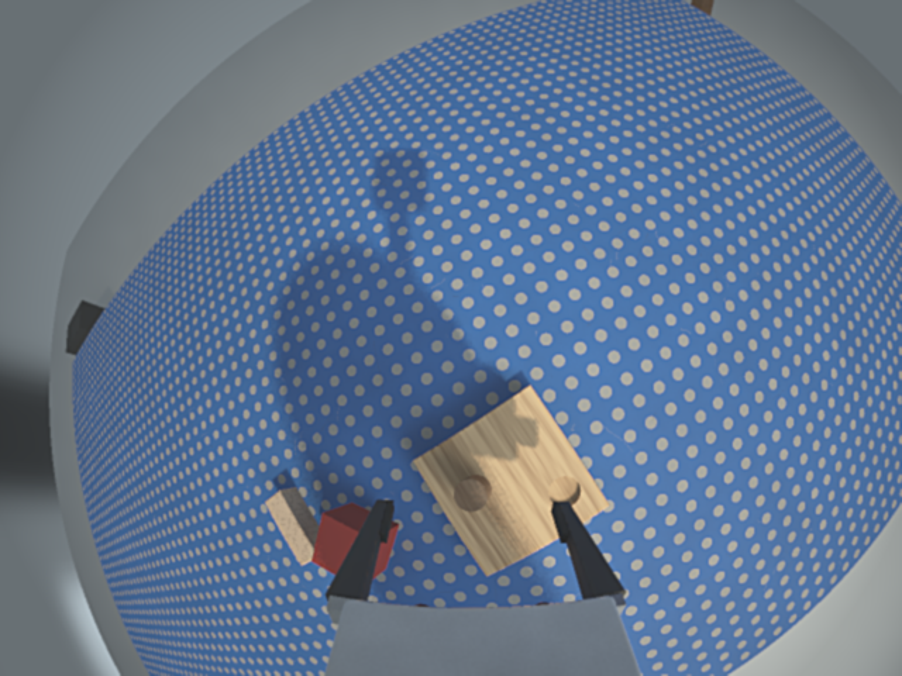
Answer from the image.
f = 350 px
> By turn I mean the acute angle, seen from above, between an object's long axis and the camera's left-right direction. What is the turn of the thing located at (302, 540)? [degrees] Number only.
53
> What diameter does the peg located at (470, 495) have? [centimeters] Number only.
2
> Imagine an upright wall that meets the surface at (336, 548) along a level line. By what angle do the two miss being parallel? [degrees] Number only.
90
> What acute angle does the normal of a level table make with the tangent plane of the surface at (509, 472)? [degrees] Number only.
90
